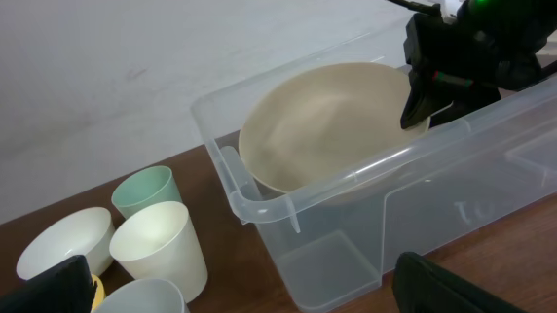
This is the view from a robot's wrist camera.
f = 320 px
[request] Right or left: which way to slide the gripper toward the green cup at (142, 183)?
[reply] left
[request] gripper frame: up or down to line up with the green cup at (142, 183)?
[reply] down
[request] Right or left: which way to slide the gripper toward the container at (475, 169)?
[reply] right
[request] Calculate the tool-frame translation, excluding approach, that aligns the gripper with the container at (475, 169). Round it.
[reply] right 17 centimeters; down 4 centimeters
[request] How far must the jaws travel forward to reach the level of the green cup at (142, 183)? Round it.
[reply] around 28 centimeters
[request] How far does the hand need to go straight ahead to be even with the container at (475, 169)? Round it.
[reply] around 14 centimeters
